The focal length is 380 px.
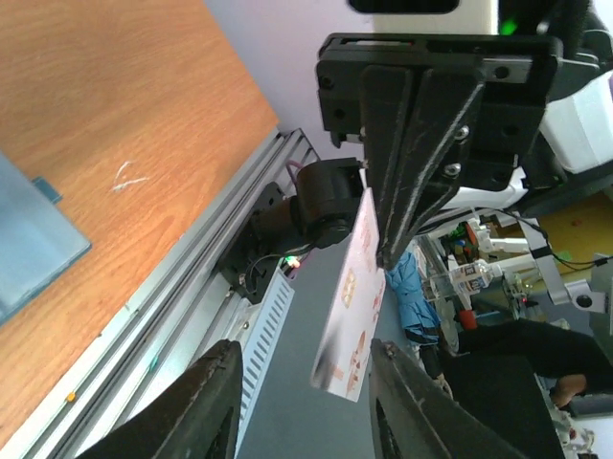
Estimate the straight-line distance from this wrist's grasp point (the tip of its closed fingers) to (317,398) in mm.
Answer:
417

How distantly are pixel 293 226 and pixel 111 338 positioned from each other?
219 millimetres

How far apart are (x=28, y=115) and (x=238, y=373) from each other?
0.990 feet

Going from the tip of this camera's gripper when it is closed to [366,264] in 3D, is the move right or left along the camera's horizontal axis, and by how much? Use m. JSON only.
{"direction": "right", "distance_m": 0.020}

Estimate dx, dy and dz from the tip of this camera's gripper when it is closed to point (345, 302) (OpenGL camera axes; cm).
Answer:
(1.1, 1.3, -0.8)

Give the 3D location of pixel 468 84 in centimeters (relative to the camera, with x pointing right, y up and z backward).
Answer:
(6.2, 5.3, -13.9)

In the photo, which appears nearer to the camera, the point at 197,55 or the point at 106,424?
the point at 106,424

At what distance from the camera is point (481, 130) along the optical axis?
0.18m

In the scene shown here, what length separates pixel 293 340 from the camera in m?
0.47

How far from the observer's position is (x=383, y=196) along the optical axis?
0.452 ft

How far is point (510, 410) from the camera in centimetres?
98.2

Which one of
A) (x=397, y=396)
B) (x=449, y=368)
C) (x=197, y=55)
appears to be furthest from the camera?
(x=449, y=368)

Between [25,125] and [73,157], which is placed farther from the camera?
[73,157]

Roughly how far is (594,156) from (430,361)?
0.58 meters

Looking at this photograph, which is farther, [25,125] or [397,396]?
[25,125]

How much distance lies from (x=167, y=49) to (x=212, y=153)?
141 mm

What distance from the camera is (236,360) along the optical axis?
91 millimetres

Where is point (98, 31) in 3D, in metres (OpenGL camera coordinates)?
(-0.209, 0.199, -0.378)

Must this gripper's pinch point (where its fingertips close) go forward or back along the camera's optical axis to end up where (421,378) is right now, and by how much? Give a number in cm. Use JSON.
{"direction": "back", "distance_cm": 2.4}

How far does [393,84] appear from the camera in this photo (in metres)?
0.15

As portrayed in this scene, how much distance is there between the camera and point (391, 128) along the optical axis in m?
0.14

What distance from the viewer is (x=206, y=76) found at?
0.52 metres

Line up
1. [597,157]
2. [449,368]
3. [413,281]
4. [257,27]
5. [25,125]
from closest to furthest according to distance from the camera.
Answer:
[25,125] → [597,157] → [257,27] → [413,281] → [449,368]

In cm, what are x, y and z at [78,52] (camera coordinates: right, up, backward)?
(-21.1, 16.4, -34.8)

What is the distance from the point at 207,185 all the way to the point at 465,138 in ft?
1.10

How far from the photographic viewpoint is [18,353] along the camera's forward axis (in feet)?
0.76

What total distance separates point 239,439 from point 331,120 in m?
0.30
